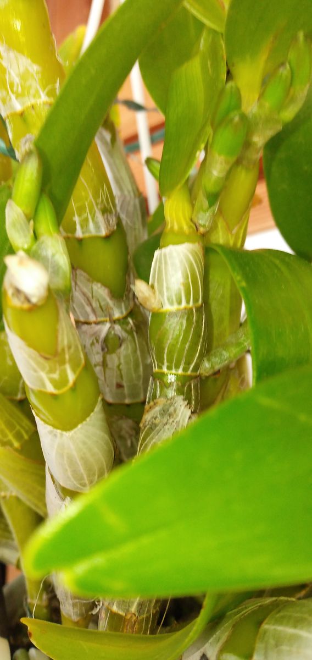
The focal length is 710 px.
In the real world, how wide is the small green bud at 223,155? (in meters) I'd put it at 0.008 meters.
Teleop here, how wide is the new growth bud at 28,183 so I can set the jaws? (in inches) Roughly 0.3 inches.
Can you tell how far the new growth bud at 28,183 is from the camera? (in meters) Its depth is about 0.186 meters.
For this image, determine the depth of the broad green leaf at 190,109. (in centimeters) Around 21.0 centimeters.
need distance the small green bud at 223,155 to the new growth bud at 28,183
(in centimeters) It comes to 5.9 centimeters.
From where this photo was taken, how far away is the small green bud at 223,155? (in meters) Depth: 0.209 meters.
